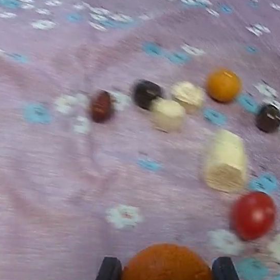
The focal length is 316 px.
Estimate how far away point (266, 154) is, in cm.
25.9
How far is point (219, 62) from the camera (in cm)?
33.5
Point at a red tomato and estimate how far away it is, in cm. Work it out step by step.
Location: (253, 215)
Opposite edges: (237, 198), (268, 232)
Span in the image = sqrt((268 - 237)**2 + (232 - 198)**2) = 46 px
Real span ~ 2.9 cm
Distance from the camera = focal length * real span / span in the image = 316 * 2.9 / 46 = 19.9 cm
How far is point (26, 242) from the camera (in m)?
0.167
